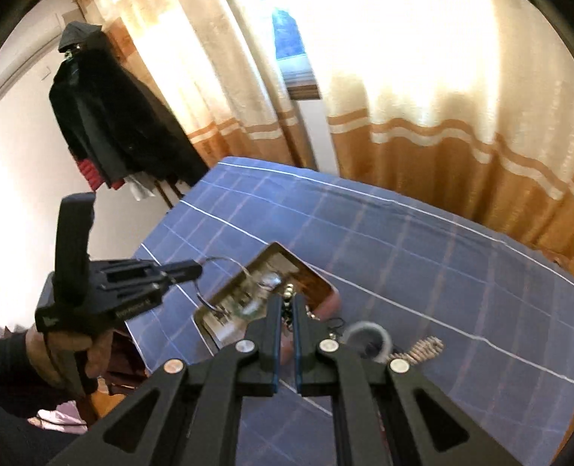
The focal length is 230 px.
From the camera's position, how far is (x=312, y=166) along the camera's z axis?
1.052m

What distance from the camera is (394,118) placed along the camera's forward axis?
0.561 m

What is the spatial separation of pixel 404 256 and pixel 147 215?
5.173 feet

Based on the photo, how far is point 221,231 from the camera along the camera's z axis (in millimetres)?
511

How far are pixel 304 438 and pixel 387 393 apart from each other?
0.891 ft

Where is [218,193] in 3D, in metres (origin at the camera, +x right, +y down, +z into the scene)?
(-0.191, -0.112, 0.615)

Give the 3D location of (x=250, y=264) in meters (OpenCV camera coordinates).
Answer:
(-0.062, 0.054, 0.384)

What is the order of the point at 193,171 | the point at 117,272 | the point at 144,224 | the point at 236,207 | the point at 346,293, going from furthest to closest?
1. the point at 144,224
2. the point at 193,171
3. the point at 236,207
4. the point at 346,293
5. the point at 117,272

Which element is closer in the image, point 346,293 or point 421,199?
point 346,293

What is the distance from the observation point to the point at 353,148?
0.771m

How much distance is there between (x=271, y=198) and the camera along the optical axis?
1.716 ft

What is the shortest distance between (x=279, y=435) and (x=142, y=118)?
120.1 centimetres

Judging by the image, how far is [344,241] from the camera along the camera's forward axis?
395 mm

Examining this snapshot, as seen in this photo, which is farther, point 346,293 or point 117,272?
point 346,293

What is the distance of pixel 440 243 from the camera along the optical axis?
32.6cm

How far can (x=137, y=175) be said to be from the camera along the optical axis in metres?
0.999

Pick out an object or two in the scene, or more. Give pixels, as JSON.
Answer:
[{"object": "chain", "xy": [288, 306]}]

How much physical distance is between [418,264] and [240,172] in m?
0.519
